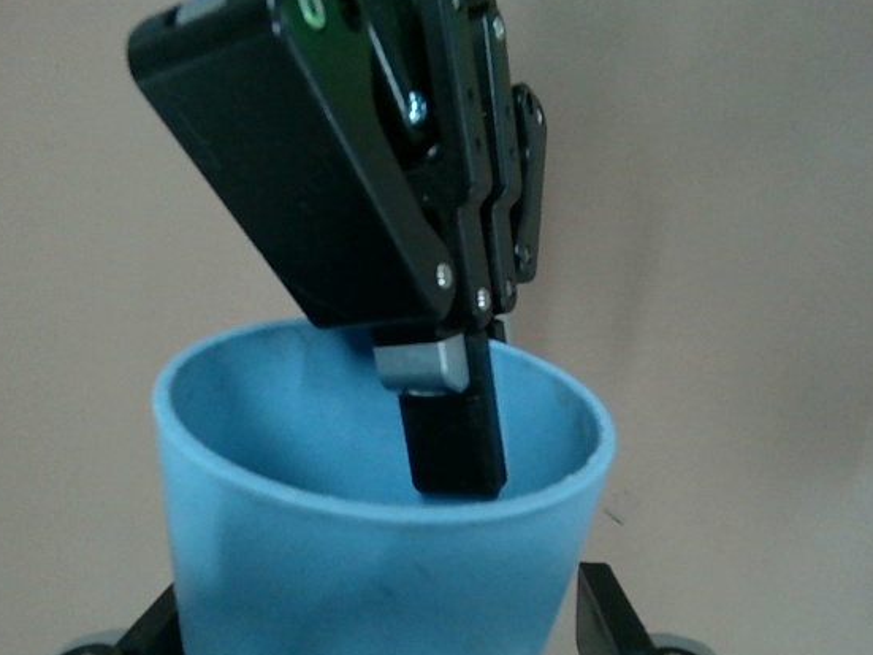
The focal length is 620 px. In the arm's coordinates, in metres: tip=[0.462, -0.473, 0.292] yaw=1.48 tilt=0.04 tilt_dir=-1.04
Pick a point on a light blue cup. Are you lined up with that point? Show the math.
Light blue cup: pixel (355, 608)
Where the gripper would land: (438, 408)
Offset right in the picture ≈ 0.001 m
Offset up in the picture ≈ 0.033 m (measured in the arm's xy plane; from this camera angle, the point appears below the landing spot)
Picture right, in the arm's axes = (cos(yaw), sin(yaw)) = (cos(1.48), sin(1.48)) = (0.091, 0.996)
Picture up, in the arm's axes = (-sin(yaw), cos(yaw)) = (-0.996, 0.091)
Move = offset right × picture right + offset up × picture up = 0.001 × (0.091, 0.996) + 0.033 × (-0.996, 0.091) = (-0.033, 0.004) m
New position = tip + move = (0.462, -0.473) + (-0.033, 0.004) = (0.429, -0.469) m
Length of the move = √((-0.033)² + 0.004²) = 0.033 m
Lined up (within 0.02 m)? 0.033 ≥ 0.02, so no
